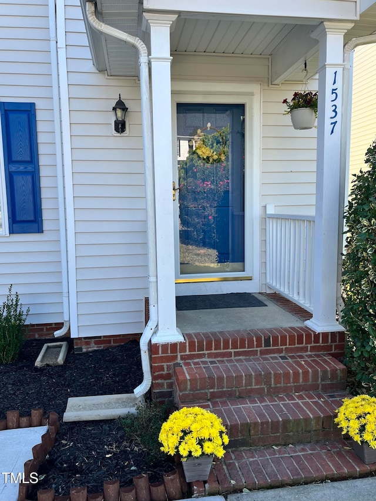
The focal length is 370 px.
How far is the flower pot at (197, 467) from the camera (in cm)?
189.5
